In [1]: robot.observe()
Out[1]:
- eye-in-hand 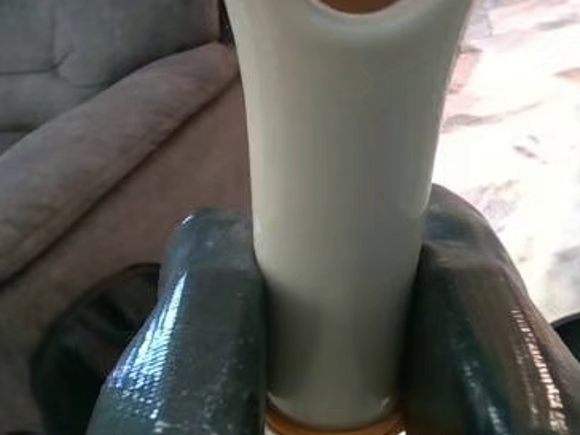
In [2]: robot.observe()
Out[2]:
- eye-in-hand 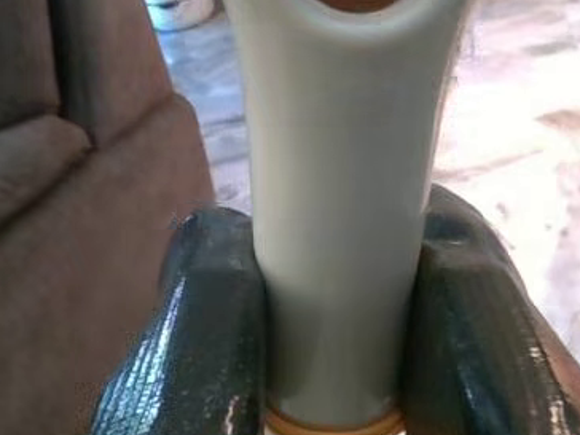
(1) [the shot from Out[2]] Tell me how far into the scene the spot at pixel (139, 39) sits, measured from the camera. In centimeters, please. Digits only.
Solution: 93.4
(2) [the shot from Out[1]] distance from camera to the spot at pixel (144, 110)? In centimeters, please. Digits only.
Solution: 97.7
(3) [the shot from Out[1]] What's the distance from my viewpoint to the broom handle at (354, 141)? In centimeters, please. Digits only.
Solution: 6.5
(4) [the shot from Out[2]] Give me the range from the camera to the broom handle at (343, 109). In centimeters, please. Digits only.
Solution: 6.2
